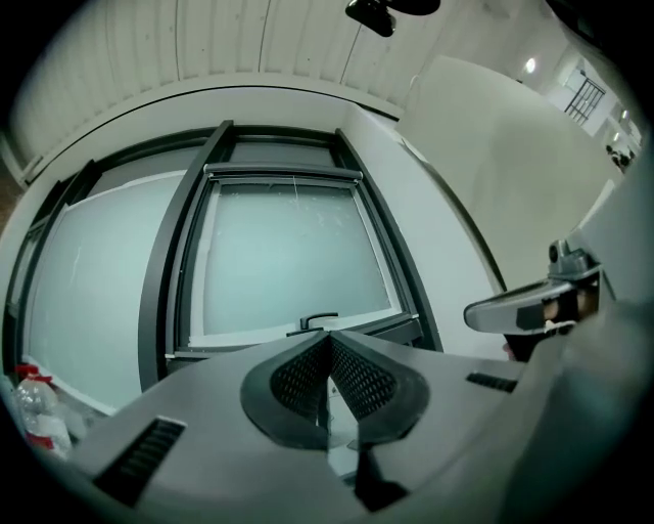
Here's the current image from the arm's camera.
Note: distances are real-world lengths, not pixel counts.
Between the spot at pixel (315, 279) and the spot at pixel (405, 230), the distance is 44.4 cm.
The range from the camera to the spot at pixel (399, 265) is 59.9 cm.
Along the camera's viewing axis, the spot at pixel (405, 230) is 63.3 cm out.
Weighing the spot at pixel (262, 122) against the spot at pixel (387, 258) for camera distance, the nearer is the spot at pixel (387, 258).
